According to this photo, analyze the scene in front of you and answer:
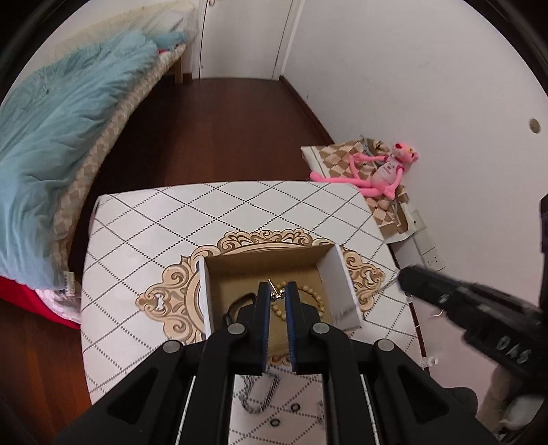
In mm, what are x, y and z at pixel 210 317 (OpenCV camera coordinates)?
(-70, 90, 200)

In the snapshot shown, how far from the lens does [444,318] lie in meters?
0.558

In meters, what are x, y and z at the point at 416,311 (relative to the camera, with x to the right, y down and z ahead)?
(0.594, 0.335, 0.700)

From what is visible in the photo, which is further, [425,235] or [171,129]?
[171,129]

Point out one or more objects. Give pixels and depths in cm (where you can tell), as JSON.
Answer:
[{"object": "box", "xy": [344, 291], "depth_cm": 25.6}, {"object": "small clasp", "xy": [275, 291]}]

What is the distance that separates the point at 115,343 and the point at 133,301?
7.1 cm

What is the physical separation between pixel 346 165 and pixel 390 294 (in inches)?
25.57

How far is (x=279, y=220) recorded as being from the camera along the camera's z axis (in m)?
0.360

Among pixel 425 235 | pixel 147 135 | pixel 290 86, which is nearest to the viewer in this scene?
pixel 425 235

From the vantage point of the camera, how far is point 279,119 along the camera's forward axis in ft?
4.481

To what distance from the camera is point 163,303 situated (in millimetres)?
248

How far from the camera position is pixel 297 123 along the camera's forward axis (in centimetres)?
138.9

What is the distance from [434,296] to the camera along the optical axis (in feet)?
0.314

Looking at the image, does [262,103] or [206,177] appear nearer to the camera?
[206,177]

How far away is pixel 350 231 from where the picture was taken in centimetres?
38.2

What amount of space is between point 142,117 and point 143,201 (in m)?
1.340

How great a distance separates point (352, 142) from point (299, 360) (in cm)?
99.0

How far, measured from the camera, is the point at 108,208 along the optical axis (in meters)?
0.295
